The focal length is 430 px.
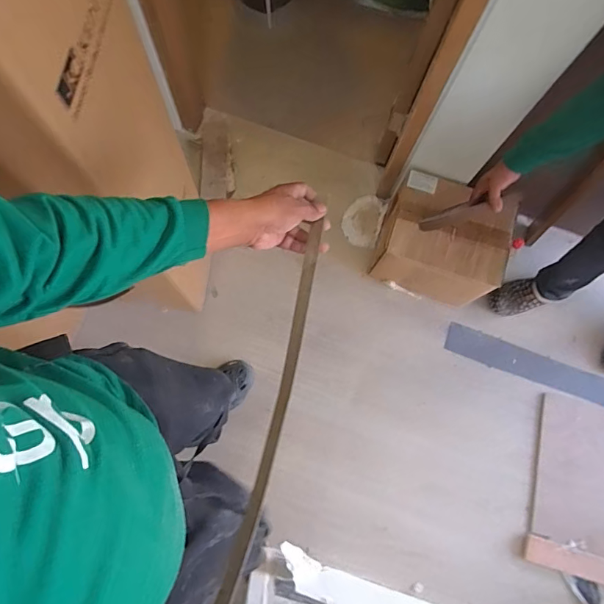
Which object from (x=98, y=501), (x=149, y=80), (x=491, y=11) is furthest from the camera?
(x=491, y=11)

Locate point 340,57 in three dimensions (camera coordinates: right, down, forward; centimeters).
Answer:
(14.6, -92.5, 164.1)

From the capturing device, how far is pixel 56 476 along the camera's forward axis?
27.2 cm

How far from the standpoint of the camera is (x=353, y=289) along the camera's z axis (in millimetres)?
1449

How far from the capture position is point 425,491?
1334 mm

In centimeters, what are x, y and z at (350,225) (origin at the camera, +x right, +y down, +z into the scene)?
(16.7, -26.3, 148.3)

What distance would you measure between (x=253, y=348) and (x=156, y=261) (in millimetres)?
953

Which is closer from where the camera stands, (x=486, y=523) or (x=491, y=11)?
(x=491, y=11)

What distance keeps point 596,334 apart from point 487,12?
1.104 metres

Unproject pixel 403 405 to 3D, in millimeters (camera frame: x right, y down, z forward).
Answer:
(328, 335, 1399)

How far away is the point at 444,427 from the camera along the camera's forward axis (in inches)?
54.56

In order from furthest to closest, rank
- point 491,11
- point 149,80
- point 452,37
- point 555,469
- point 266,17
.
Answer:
point 266,17 → point 555,469 → point 452,37 → point 491,11 → point 149,80

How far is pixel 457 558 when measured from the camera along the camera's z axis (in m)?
1.279

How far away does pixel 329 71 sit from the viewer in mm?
1646

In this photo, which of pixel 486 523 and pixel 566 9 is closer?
pixel 566 9

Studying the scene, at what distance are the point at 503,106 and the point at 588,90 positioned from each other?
207 mm

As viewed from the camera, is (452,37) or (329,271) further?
(329,271)

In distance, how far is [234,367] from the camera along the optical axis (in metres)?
1.357

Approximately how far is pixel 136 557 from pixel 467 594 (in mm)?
1301

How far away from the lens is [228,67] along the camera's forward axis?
5.338ft

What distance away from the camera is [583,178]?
112.9cm

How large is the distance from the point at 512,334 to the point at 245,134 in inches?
44.63

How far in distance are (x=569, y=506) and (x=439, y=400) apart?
0.489 metres
